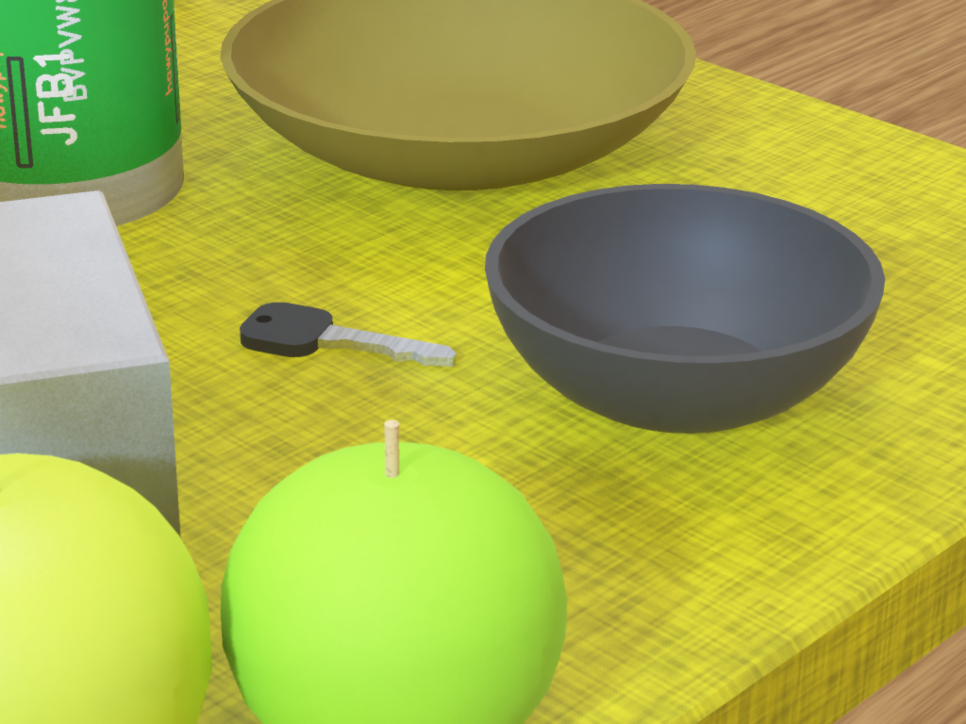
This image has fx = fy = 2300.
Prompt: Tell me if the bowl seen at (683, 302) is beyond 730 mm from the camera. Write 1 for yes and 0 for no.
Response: 0

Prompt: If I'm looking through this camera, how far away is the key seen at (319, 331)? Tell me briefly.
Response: Around 559 mm.

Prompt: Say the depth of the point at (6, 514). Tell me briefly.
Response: The point at (6, 514) sits about 376 mm away.

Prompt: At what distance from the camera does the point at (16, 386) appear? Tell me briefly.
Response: 420 mm.

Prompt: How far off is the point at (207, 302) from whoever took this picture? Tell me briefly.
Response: The camera is 579 mm from the point at (207, 302).

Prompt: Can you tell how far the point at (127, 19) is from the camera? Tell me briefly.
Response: About 594 mm from the camera.

